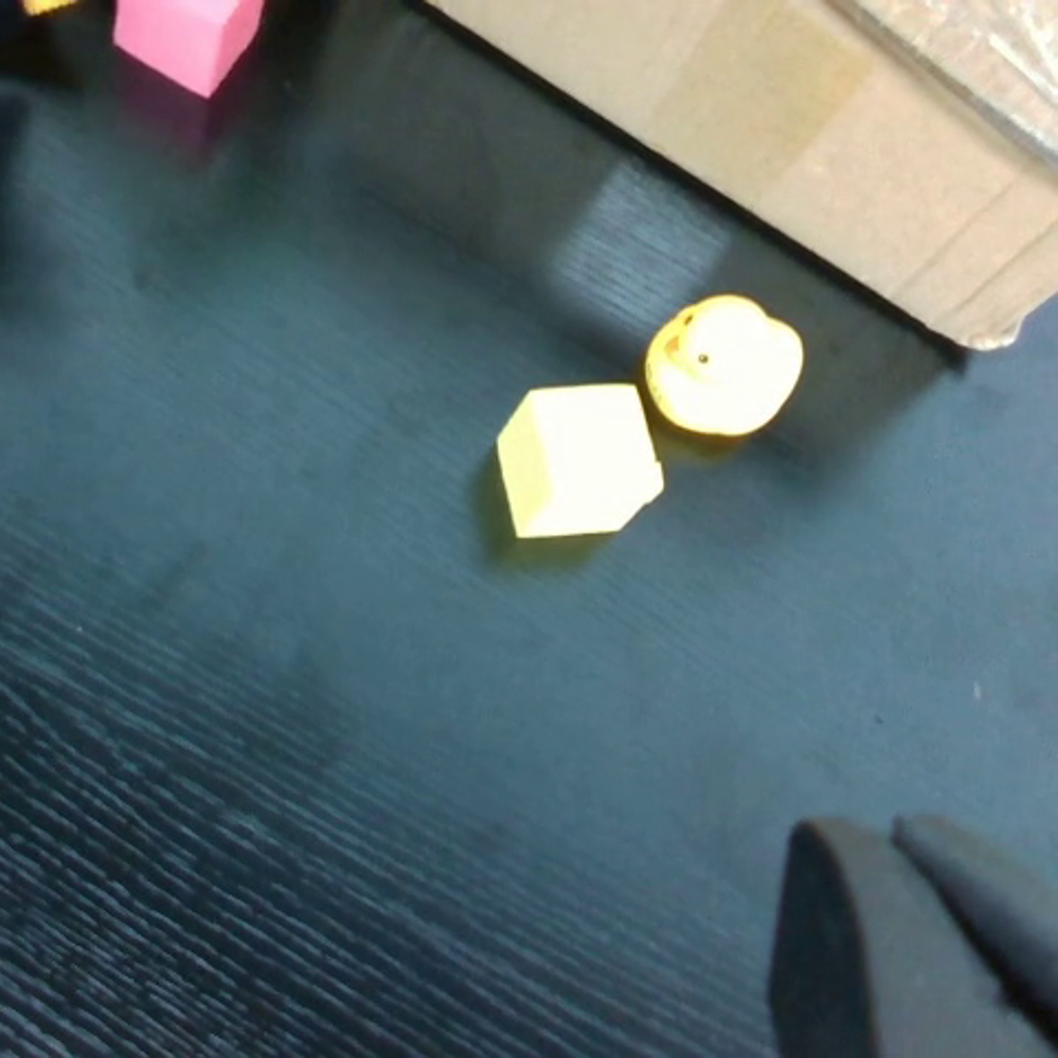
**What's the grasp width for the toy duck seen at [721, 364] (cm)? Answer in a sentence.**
The estimated width of the toy duck seen at [721, 364] is 4.7 centimeters.

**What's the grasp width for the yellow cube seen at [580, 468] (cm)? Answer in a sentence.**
The estimated width of the yellow cube seen at [580, 468] is 4.9 centimeters.

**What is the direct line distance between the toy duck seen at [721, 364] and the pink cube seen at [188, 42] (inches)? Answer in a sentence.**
The toy duck seen at [721, 364] and the pink cube seen at [188, 42] sit about 8.2 inches from each other.

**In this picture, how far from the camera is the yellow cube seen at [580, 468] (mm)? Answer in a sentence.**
The range from the camera to the yellow cube seen at [580, 468] is 405 millimeters.

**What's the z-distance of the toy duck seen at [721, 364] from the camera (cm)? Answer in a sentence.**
Measured from the camera, the toy duck seen at [721, 364] is 43.6 centimeters away.

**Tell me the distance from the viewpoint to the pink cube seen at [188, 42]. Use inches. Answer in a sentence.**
The estimated depth of the pink cube seen at [188, 42] from the camera is 17.9 inches.

